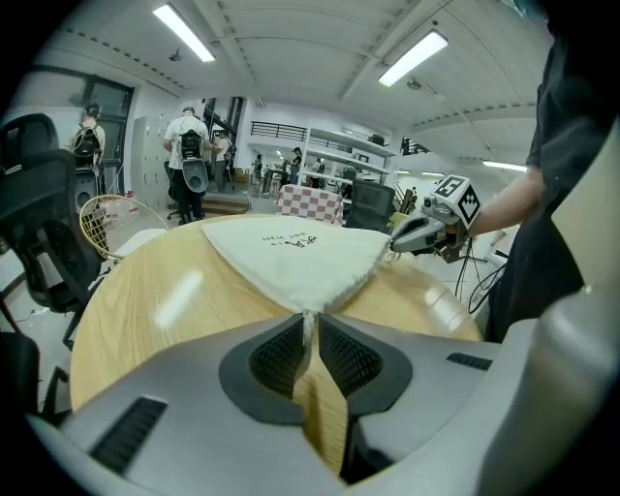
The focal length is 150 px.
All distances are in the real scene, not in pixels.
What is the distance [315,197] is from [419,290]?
1.371m

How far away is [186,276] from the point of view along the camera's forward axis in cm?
15.7

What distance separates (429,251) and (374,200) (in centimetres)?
148.3

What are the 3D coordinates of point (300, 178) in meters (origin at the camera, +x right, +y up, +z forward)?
(-0.196, 1.268, 2.694)

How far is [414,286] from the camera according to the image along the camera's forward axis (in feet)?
0.806

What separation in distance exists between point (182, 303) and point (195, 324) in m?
0.033

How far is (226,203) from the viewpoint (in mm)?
2910

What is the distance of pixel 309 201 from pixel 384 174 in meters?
2.888

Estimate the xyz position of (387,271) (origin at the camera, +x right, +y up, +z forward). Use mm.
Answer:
(160, -58, 280)

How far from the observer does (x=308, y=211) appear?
1529 millimetres

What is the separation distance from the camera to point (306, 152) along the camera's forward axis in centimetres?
264.3

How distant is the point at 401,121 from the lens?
106.39 inches

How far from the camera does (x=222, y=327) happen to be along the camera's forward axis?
116mm

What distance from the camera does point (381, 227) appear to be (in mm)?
1652

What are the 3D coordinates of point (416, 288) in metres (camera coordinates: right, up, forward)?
(0.204, -0.086, 0.241)

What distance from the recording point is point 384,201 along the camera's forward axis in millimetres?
1493
